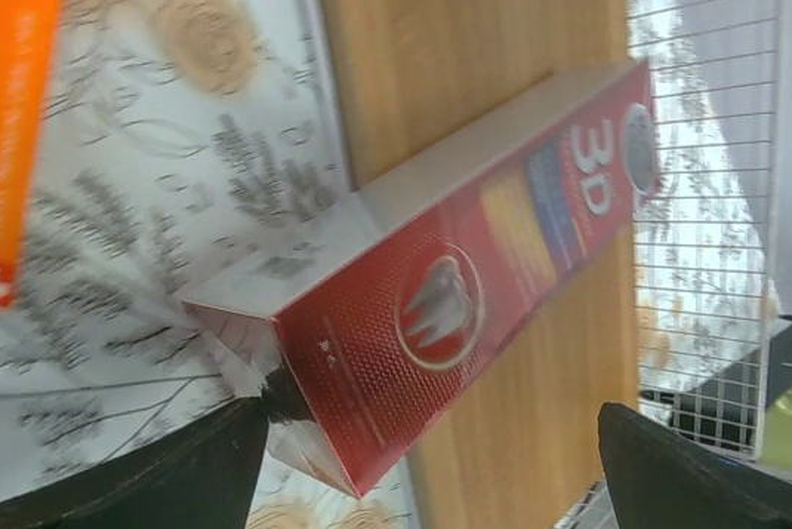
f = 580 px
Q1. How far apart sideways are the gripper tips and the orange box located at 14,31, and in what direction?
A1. Left 0.071 m

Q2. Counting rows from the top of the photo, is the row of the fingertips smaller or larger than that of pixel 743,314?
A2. Larger

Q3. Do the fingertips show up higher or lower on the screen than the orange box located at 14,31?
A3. Lower

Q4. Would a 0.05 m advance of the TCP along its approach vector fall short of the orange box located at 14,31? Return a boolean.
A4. False

